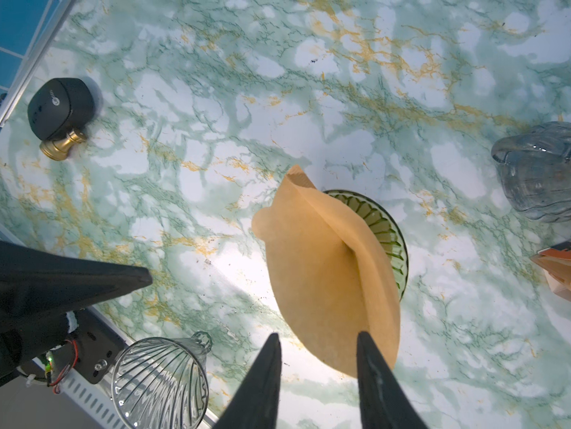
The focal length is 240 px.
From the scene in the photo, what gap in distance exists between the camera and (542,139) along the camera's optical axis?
0.620ft

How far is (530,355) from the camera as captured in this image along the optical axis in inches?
10.63

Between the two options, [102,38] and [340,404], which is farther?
[102,38]

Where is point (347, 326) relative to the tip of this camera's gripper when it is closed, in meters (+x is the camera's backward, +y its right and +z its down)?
(-0.060, 0.029, 0.021)

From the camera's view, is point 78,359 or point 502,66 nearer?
point 502,66

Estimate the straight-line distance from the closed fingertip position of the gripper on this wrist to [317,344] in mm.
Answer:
58

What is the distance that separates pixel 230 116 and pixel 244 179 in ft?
0.273

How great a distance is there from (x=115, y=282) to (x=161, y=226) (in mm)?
253

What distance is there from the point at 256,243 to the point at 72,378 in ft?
1.116

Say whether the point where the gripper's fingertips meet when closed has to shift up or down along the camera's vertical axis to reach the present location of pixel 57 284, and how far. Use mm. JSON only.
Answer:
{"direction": "up", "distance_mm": 20}

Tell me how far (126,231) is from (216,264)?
14.0cm

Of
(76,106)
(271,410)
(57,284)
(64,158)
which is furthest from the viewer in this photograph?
(64,158)

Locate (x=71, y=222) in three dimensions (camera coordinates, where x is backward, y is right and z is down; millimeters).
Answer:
(-398, -307, 10)

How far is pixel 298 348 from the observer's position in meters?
0.336

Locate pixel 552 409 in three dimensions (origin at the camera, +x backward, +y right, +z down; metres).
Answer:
(-0.268, 0.346, 0.240)

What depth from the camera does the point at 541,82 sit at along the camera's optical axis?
9.77 inches

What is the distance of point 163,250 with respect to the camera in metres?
0.371

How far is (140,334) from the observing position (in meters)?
0.387

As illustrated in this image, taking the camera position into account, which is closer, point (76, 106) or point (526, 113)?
point (526, 113)

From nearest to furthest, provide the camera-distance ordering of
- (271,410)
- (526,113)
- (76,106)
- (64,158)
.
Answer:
(271,410) < (526,113) < (76,106) < (64,158)

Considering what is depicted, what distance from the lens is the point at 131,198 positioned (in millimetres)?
376

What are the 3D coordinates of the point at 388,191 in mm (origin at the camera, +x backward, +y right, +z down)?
(-297, 136, -28)

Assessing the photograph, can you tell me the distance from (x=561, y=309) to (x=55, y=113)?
0.701 m

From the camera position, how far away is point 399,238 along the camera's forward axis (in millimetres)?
150

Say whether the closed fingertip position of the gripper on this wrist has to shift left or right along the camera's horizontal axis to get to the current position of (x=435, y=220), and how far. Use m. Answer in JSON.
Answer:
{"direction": "right", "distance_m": 0.183}

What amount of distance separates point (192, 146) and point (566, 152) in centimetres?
42.2

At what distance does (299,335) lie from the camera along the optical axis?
0.146 meters
